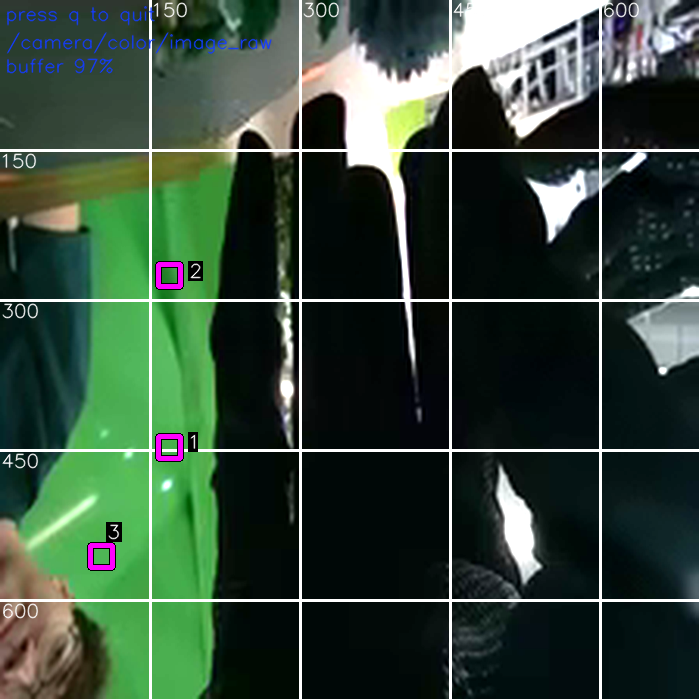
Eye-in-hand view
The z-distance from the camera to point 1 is 121 cm.
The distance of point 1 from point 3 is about 26 cm.
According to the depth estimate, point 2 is 120 cm from the camera.
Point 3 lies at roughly 103 cm from the camera.
